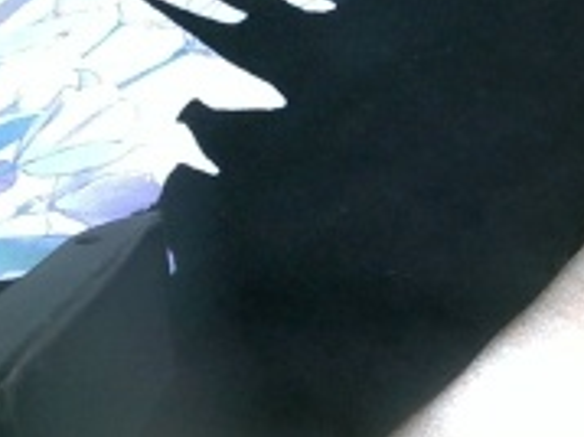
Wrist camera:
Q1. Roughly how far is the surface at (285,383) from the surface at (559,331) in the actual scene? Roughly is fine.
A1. 4 cm

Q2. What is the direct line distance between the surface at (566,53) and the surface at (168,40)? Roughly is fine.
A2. 7 cm

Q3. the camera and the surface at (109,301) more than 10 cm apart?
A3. No

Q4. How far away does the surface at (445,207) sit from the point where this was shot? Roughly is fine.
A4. 11 cm

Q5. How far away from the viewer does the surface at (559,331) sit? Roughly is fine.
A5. 10 cm

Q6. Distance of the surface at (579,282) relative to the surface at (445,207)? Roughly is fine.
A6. 2 cm

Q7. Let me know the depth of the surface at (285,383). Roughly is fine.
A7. 10 cm

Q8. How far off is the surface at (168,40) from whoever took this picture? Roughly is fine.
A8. 13 cm

